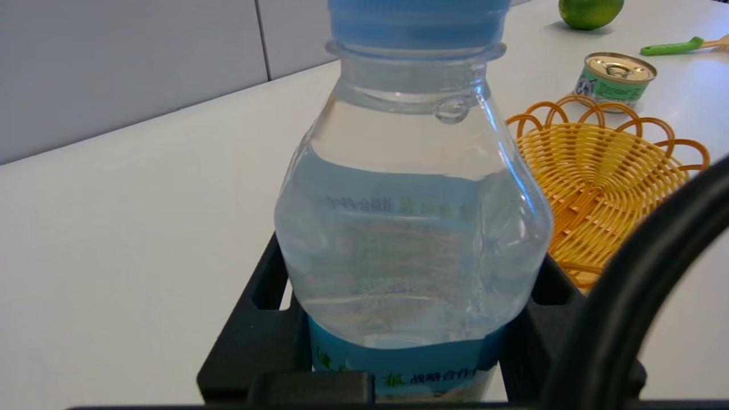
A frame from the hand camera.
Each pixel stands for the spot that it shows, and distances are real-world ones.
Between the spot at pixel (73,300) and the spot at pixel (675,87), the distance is 602mm.
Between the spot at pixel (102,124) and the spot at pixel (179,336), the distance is 240mm.
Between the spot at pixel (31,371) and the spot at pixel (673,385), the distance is 322mm.
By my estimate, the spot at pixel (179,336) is 197mm from the camera.
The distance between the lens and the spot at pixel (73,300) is 211mm.
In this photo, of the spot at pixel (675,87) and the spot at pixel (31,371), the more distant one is the spot at pixel (675,87).
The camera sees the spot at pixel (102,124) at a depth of 328mm.
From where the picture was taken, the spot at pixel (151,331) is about 199mm away.
